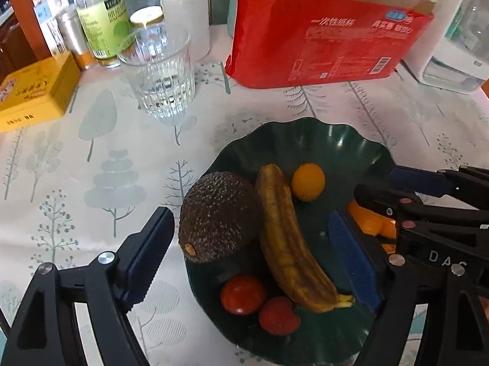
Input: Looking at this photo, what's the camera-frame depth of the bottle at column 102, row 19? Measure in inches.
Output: 9.4 in.
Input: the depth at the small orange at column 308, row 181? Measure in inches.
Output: 8.0 in.
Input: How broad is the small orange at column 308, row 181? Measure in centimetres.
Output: 3.2 cm.
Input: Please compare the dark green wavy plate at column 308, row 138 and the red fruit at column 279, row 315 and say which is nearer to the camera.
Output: The red fruit.
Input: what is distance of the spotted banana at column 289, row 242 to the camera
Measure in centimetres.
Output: 16.6 cm.
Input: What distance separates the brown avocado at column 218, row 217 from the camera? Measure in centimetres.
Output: 15.0 cm.
